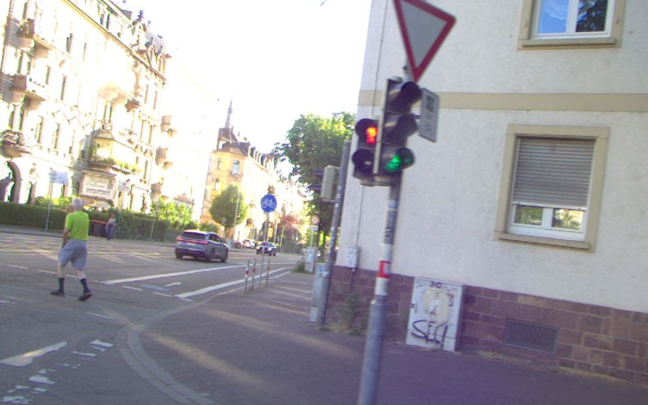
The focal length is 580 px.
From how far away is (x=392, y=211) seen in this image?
978 cm

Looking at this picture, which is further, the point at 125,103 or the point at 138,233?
the point at 125,103

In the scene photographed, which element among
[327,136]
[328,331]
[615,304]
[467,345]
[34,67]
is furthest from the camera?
[34,67]

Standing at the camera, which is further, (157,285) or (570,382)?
(157,285)

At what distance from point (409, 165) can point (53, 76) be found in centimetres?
4720

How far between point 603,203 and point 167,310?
8312 mm

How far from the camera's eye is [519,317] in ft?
28.6

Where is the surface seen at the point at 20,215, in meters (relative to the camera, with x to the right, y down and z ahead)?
(-17.51, 0.80, 34.83)

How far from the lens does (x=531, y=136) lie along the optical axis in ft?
29.7

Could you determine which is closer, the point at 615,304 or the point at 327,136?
the point at 615,304

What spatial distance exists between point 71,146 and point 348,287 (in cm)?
4574

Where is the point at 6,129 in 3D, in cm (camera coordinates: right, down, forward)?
(-2152, -467, 4147)

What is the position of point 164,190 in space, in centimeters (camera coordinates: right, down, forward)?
(-1794, -122, 6724)

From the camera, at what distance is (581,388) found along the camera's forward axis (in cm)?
729

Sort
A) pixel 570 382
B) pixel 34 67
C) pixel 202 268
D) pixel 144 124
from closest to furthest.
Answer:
pixel 570 382 → pixel 202 268 → pixel 34 67 → pixel 144 124

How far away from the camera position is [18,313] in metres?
8.70

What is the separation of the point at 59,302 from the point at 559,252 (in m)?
8.47

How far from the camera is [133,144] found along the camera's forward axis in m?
58.6

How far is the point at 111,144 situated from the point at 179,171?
69.9 ft

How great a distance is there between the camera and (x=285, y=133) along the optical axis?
160ft

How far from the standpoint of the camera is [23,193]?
43.9 metres

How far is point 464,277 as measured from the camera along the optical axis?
9280 millimetres

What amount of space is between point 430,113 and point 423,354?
4593 millimetres
